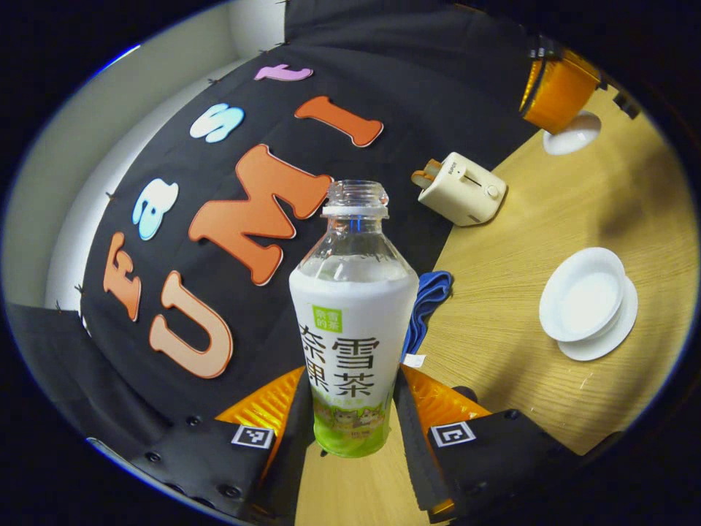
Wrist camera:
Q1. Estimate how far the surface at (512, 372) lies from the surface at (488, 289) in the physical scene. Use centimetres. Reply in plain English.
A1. Going straight from the surface at (488, 289) to the surface at (512, 372) covers 17.8 cm.

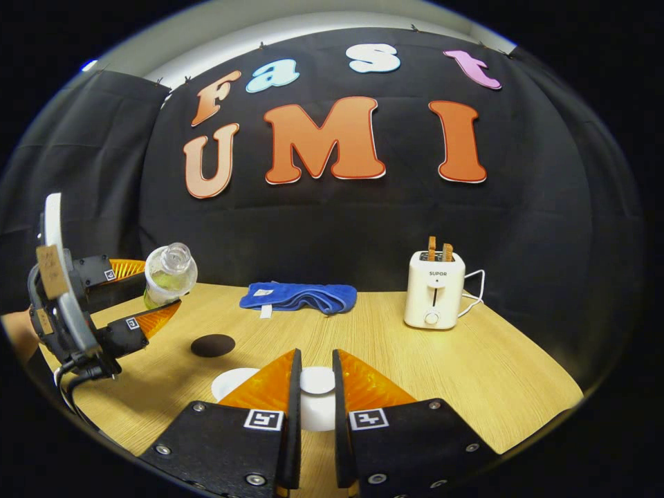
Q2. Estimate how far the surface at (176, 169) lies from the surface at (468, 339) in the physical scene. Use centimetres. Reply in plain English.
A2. Going straight from the surface at (468, 339) to the surface at (176, 169) covers 125.0 cm.

